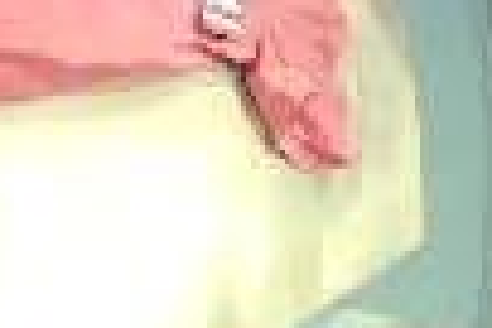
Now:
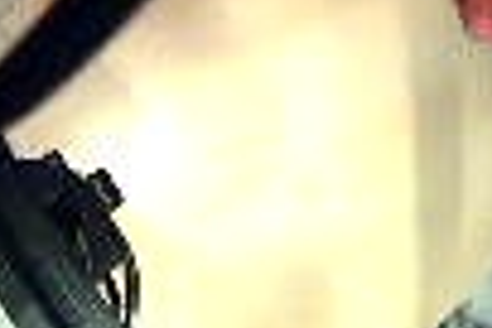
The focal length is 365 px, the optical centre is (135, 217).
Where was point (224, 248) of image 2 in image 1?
[30, 251]
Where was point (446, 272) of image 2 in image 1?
[237, 311]
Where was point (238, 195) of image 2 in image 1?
[40, 220]
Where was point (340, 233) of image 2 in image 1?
[118, 258]
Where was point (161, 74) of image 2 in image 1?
[0, 147]
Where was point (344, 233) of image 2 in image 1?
[122, 259]
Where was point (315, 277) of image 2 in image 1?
[100, 285]
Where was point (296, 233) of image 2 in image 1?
[82, 251]
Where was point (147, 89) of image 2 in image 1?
out of view
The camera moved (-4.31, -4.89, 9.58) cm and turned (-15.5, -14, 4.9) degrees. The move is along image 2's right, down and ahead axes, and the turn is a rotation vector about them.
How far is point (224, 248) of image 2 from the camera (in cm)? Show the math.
Match in image 1: (30, 251)
Lens distortion: small
Without the rotation = (30, 251) rotated by (15.5, 14, -4.9) degrees = (121, 157)
Shift in x = 121 - 224 = -103 px
Pixels from centre = 121 - 135 = -14 px
Depth = (focal length * move right - pixels from centre * move ahead) / shift = (365 * (-4.31) - (-14) * 9.58) / (-103) = (-1573.15 - (-134.12)) / (-103) = -1439.03 / (-103) = 14.0 cm
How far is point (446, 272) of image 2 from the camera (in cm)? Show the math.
Match in image 1: (237, 311)
Lens distortion: too large to triangulate
Depth by eye: about 20.2 cm
